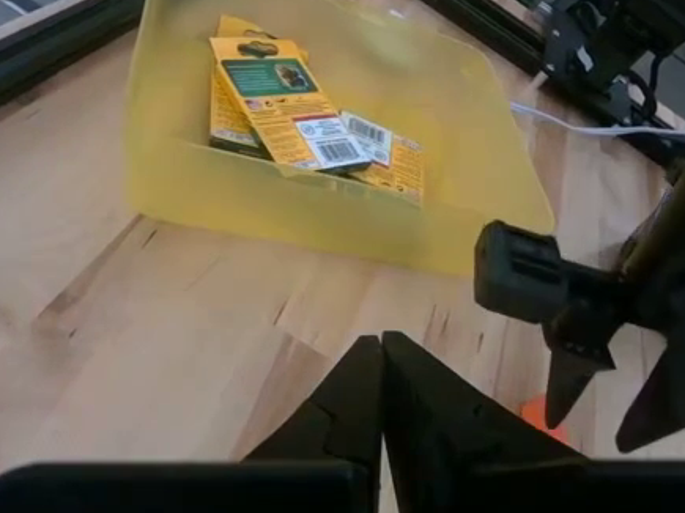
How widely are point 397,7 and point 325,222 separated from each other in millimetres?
373

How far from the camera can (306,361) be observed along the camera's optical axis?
26.8 centimetres

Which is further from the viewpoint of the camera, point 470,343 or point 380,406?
point 470,343

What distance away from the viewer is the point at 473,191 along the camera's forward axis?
390 mm

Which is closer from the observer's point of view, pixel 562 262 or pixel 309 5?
pixel 562 262

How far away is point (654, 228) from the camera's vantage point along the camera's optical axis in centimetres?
21.9

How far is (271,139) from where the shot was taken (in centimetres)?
31.7

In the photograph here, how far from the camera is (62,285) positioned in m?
0.234

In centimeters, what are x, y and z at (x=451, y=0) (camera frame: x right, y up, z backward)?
(12.5, 29.5, -59.3)

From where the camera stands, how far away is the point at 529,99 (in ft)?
1.845

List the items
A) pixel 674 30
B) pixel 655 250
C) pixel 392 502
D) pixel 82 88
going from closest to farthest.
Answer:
pixel 655 250
pixel 392 502
pixel 82 88
pixel 674 30

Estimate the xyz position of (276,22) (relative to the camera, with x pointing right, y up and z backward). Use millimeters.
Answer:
(-50, 174, -382)

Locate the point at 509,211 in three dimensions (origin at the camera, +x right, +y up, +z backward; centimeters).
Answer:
(11.2, 3.0, -34.4)

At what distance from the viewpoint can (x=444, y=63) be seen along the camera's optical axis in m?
0.418

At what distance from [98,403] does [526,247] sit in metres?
0.198

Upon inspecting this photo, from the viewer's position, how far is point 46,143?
271mm

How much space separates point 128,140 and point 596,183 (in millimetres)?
463

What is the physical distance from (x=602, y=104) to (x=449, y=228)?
16.06 inches

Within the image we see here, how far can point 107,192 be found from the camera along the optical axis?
0.272 m

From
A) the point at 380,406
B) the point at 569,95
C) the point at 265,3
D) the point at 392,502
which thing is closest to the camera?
the point at 380,406

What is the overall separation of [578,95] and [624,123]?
0.067m

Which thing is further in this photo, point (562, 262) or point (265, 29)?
point (265, 29)

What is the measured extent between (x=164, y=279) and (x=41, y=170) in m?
0.086
